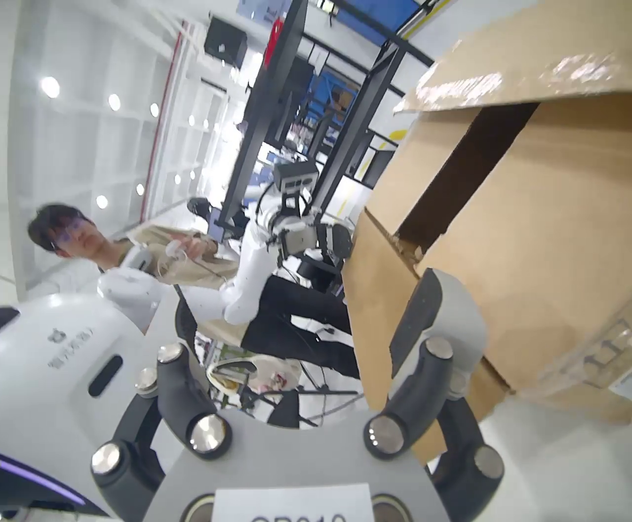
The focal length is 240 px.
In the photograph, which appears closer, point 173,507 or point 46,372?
point 173,507

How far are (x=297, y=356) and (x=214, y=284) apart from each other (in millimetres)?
457

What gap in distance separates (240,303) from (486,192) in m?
0.64

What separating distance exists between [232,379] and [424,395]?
1.63m

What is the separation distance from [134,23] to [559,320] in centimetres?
528.3

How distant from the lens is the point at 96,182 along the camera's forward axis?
12.315ft

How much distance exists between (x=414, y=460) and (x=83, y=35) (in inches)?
190.57

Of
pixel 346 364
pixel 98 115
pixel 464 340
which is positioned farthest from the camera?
pixel 98 115

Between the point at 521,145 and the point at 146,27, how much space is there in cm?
538.9

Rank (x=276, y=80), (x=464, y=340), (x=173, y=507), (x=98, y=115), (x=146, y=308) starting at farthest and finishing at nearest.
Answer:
1. (x=98, y=115)
2. (x=276, y=80)
3. (x=146, y=308)
4. (x=464, y=340)
5. (x=173, y=507)

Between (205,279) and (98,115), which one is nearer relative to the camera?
(205,279)

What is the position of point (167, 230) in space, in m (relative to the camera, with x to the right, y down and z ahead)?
(-0.607, -0.124, 1.023)

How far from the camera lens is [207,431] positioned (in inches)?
2.19

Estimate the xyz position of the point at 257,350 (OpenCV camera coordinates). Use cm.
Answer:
(-21.2, 37.6, 99.2)

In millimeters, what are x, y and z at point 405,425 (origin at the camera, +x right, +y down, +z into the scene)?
(24, 41, 59)

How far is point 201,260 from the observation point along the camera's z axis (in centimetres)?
100.4

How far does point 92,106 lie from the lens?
3149 mm

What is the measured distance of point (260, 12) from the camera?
2.27 m

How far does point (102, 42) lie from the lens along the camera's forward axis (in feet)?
9.50

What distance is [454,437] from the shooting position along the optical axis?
0.07 m

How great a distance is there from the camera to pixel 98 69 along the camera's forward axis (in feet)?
9.94

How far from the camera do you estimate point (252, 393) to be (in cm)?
143.5

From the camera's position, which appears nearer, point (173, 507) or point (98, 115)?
point (173, 507)
